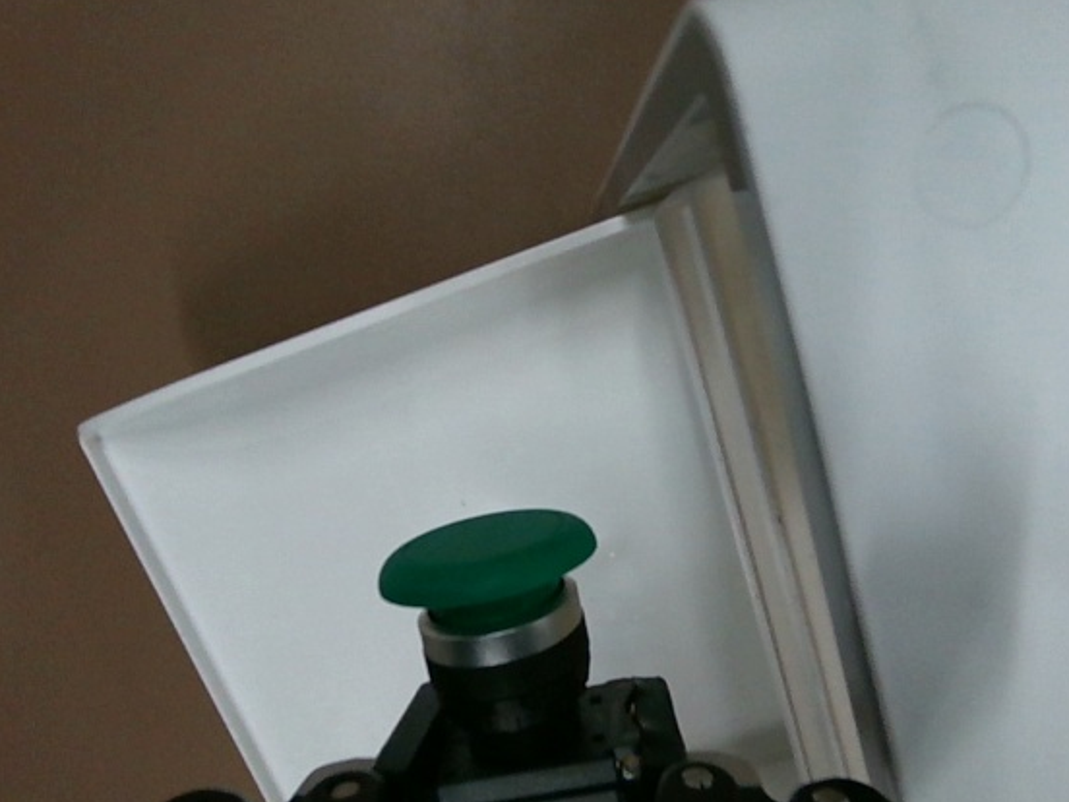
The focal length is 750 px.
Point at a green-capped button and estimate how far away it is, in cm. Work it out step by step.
Pixel: (483, 572)
Edge pixels: (388, 598), (594, 546)
Apparent size = √((594 − 388)² + (598 − 546)²) = 212 px
Real size ≈ 3.6 cm
Distance from the camera = focal length × real size / apparent size = 750 × 3.6 / 212 = 12.7 cm
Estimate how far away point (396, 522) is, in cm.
32.4
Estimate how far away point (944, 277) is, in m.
0.117
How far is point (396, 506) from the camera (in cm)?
32.2
